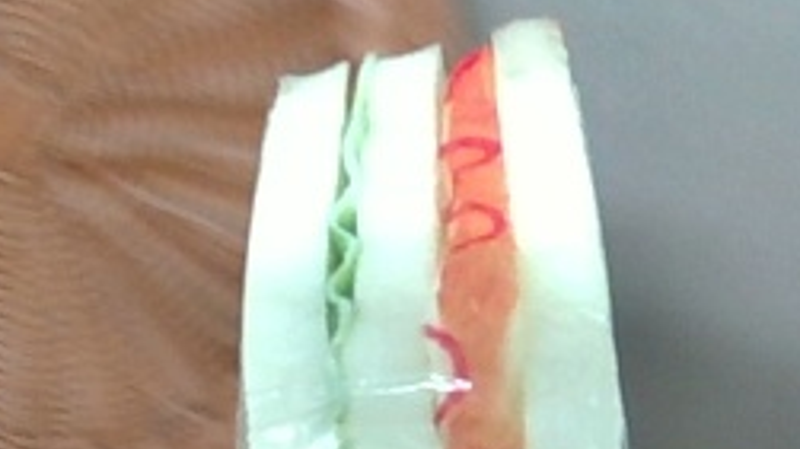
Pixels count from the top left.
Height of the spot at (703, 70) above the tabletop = 0 inches
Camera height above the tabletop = 15 inches
